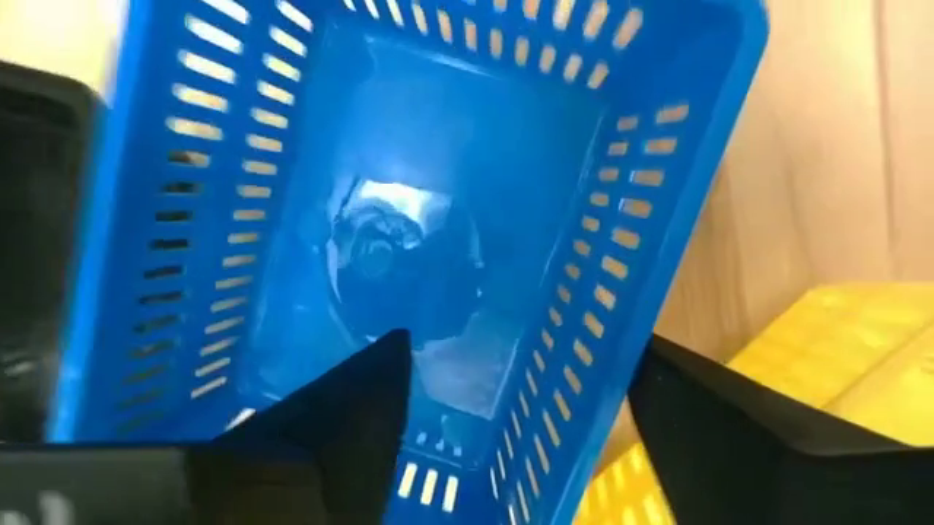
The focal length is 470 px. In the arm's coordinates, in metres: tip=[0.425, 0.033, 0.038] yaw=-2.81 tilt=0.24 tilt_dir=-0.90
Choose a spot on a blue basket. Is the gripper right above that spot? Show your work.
Blue basket: at (423, 166)
Going straight down, the gripper lands at: (514, 310)
Error right in the image: about -0.028 m
Error up in the image: about 0.045 m
Image right, in the arm's axes = (cos(yaw), sin(yaw)) = (cos(-2.81), sin(-2.81)) = (-0.946, -0.326)
Image up, in the arm's axes = (-sin(yaw), cos(yaw)) = (0.326, -0.946)
Move = error right * image right + error up * image up = -0.028 * (-0.946, -0.326) + 0.045 * (0.326, -0.946) = (0.041, -0.033) m
Target = tip + move = (0.425, 0.033) + (0.041, -0.033) = (0.466, 0.000) m
Distance to move = sqrt(0.041^2 + (-0.033)^2) = 0.053 m
Lined up (within 0.02 m)? 0.053 >= 0.02, so no
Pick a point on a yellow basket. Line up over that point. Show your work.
Yellow basket: at (841, 355)
Going straight down, the gripper lands at: (514, 310)
Error right in the image: about 0.077 m
Error up in the image: about -0.002 m
Image right, in the arm's axes = (cos(yaw), sin(yaw)) = (cos(-2.81), sin(-2.81)) = (-0.946, -0.326)
Image up, in the arm's axes = (-sin(yaw), cos(yaw)) = (0.326, -0.946)
Move = error right * image right + error up * image up = 0.077 * (-0.946, -0.326) + (-0.002) * (0.326, -0.946) = (-0.073, -0.023) m
Target = tip + move = (0.425, 0.033) + (-0.073, -0.023) = (0.352, 0.010) m
Distance to move = sqrt((-0.073)^2 + (-0.023)^2) = 0.077 m
Lined up to begin with (within 0.02 m)? 0.077 >= 0.02, so no
